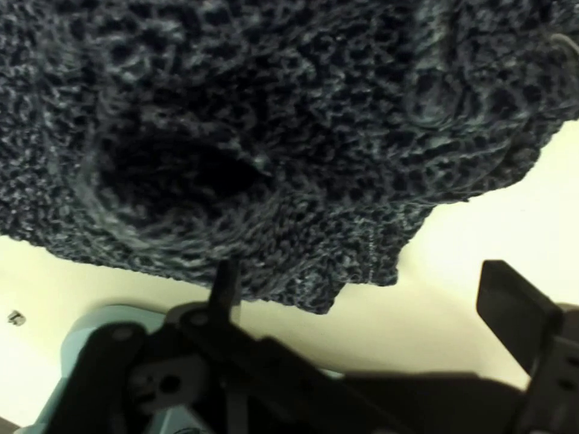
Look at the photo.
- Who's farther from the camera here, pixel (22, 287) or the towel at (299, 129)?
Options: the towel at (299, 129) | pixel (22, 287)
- pixel (22, 287)
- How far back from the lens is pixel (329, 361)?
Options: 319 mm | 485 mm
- 485 mm
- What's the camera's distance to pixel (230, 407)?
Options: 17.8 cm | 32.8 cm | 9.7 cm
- 9.7 cm
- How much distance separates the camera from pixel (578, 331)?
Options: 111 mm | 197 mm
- 111 mm
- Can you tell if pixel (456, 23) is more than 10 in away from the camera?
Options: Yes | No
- No
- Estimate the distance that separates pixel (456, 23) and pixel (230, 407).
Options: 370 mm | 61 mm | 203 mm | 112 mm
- 203 mm
